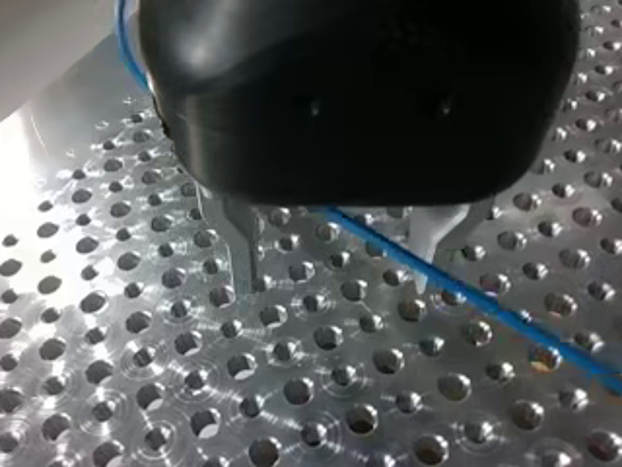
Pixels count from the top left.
Compute the depth of the point at [383, 294] in camera coordinates. [cm] -> Approximately 19.4 centimeters.
Tell me the distance from the viewpoint to the point at [63, 80]. [cm] -> The point at [63, 80] sits about 29.8 centimeters away.
So how far away from us is the point at [8, 275] in this picture? [cm] -> About 21.4 centimeters from the camera.
